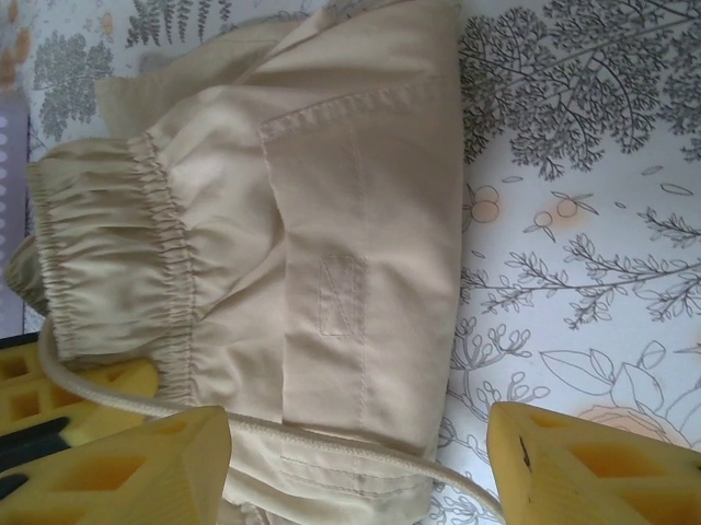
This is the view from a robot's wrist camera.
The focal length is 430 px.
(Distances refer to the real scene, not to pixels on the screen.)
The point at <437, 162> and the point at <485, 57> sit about 55 millimetres from each other.
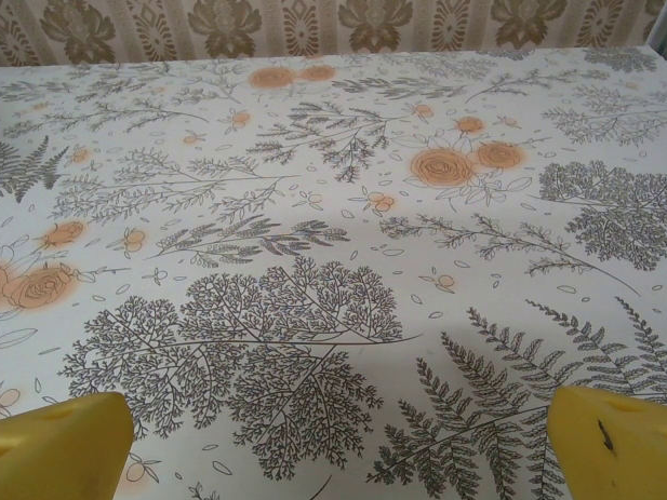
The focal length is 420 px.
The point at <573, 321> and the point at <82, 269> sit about 251 millimetres from each other.
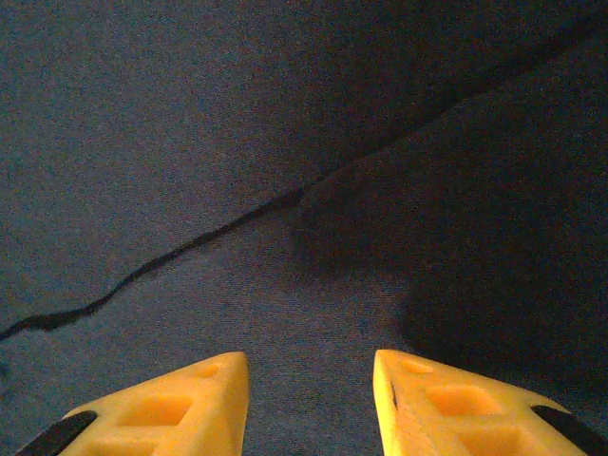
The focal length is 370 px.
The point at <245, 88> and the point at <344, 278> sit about 64 millimetres from each other.
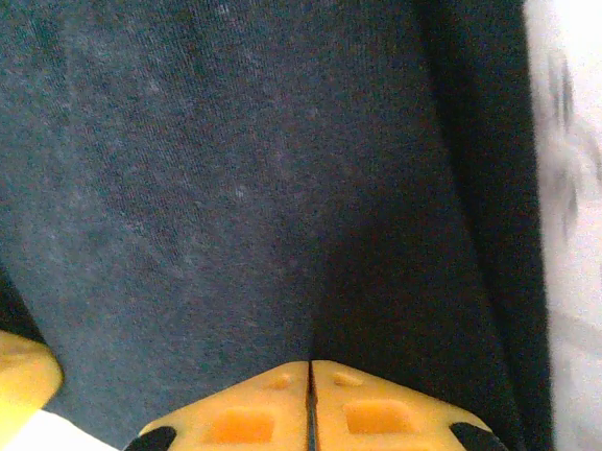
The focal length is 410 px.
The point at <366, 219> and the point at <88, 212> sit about 84 millimetres from each other.
